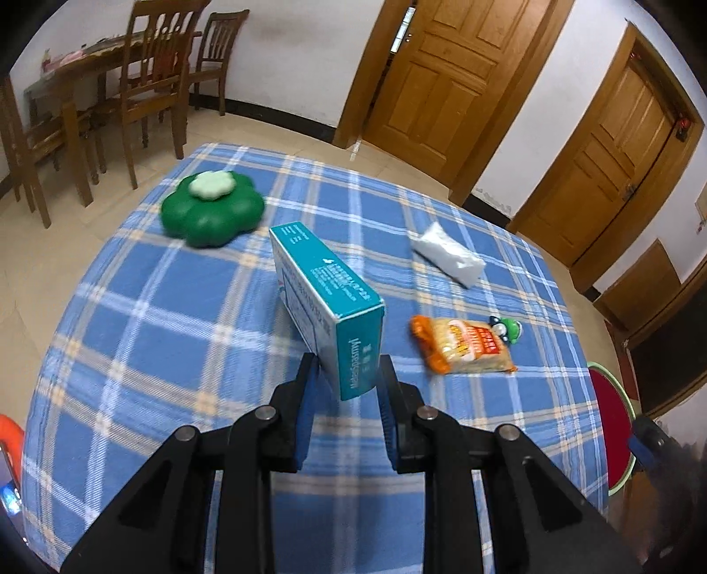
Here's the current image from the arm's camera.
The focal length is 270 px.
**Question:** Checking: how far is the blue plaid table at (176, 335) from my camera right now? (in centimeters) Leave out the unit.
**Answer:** 15.0

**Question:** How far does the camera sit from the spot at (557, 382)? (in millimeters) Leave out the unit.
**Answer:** 220

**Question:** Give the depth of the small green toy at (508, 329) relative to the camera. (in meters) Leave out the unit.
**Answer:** 0.219

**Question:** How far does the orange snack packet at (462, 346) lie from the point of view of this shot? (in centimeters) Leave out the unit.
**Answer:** 18.3

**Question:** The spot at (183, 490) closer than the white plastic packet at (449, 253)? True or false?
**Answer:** true

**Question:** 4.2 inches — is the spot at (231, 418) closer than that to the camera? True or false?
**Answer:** false

